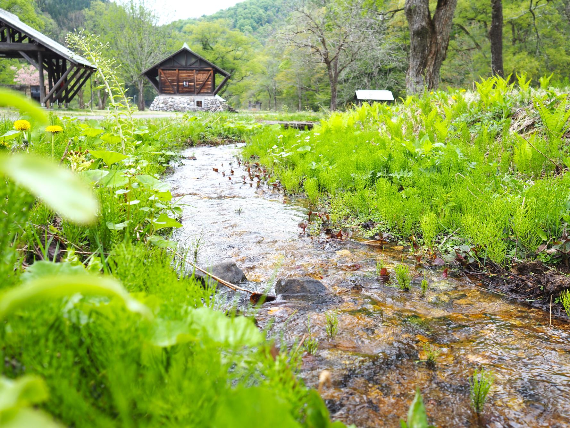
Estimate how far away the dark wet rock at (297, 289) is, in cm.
223.6
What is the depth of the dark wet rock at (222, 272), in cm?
236.9
